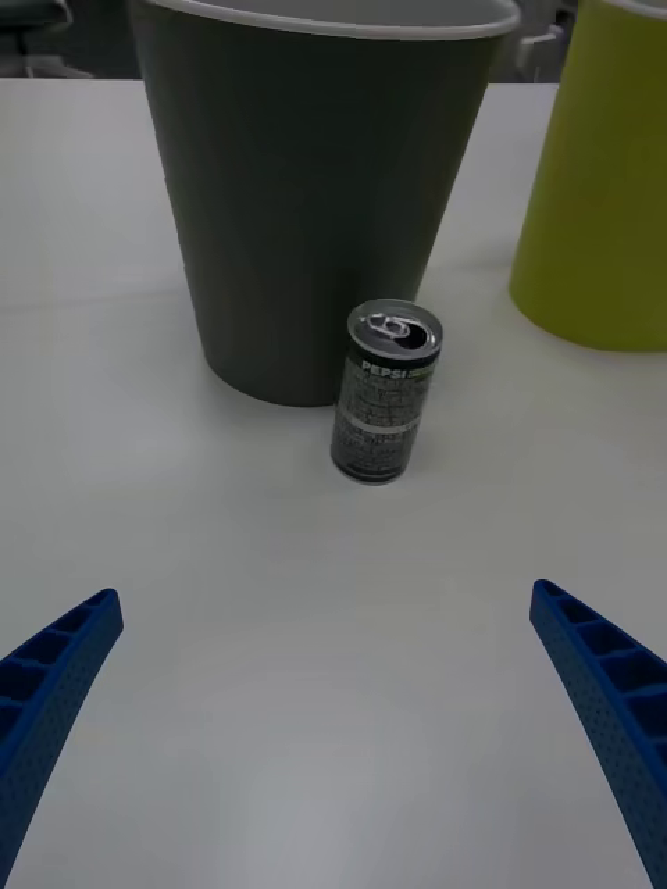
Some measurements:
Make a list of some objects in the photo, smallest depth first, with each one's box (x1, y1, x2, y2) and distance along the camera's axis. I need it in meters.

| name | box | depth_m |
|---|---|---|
| dark gray cup | [132, 0, 518, 406] | 0.253 |
| black pepsi can | [331, 299, 443, 485] | 0.286 |
| yellow-green cup | [510, 0, 667, 351] | 0.430 |

